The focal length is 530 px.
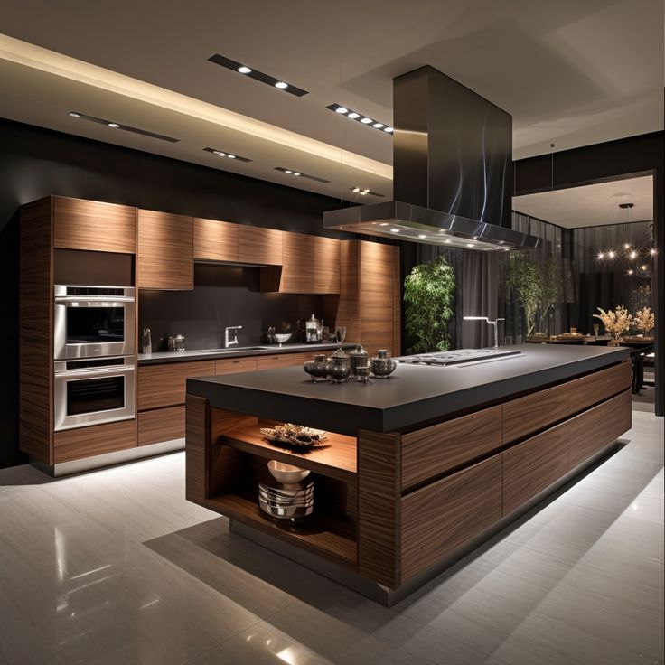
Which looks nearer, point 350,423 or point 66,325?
point 350,423

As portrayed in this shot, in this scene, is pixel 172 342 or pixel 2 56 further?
pixel 172 342

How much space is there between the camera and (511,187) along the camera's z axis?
4.49 m

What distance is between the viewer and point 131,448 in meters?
4.42

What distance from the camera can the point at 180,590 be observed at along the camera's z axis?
2367mm

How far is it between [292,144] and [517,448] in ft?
12.6

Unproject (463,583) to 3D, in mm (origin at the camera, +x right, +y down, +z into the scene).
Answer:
(600, 1144, 2434)

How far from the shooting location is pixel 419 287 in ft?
23.5

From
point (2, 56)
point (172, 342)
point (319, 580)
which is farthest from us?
point (172, 342)

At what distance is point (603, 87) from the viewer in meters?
3.87

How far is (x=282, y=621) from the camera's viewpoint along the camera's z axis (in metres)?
2.13

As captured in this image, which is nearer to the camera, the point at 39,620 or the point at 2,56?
the point at 39,620

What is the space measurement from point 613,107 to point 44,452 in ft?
17.0

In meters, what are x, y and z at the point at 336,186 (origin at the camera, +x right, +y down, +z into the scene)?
(0.05, -1.78, 6.50)

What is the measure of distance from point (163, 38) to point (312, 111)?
144cm

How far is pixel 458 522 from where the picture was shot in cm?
247

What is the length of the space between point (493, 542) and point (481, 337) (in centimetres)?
496

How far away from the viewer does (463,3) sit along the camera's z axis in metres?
2.80

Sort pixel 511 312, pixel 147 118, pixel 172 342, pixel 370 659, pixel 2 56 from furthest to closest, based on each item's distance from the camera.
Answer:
1. pixel 511 312
2. pixel 172 342
3. pixel 147 118
4. pixel 2 56
5. pixel 370 659

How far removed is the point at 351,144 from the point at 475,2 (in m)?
2.46

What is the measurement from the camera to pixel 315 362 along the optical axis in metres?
2.80

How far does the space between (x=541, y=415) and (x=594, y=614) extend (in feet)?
4.16

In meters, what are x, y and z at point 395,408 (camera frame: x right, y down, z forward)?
(0.25, 0.30, 2.11)
